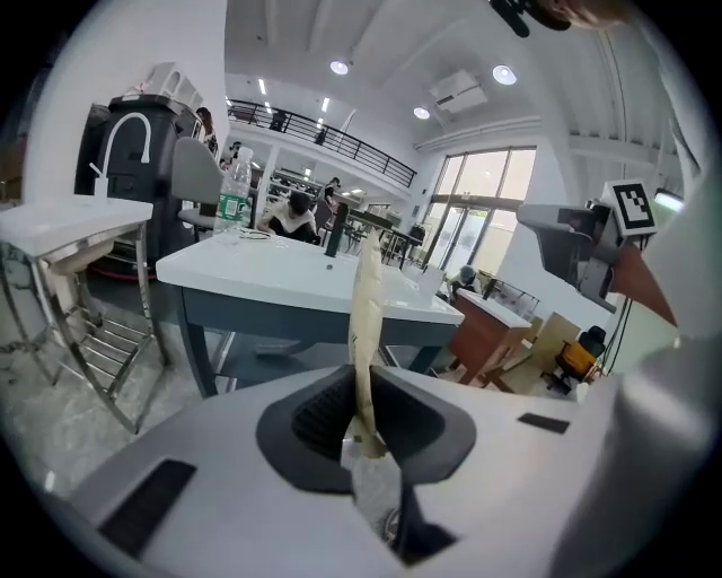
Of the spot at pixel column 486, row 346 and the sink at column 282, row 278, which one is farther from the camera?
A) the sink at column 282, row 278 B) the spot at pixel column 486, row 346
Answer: B
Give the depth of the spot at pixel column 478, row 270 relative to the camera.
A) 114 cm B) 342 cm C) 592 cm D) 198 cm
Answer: B
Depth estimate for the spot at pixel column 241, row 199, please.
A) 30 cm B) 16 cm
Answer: A
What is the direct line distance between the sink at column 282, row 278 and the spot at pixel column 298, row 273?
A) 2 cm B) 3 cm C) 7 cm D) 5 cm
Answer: D
